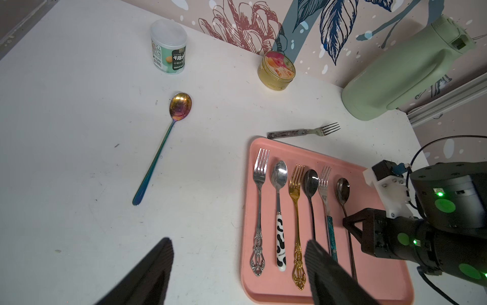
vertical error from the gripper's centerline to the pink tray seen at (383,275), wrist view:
Down 290mm
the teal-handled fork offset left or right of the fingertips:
Right 213mm
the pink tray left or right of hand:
Right
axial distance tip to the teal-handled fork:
289mm
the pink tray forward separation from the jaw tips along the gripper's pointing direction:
141mm
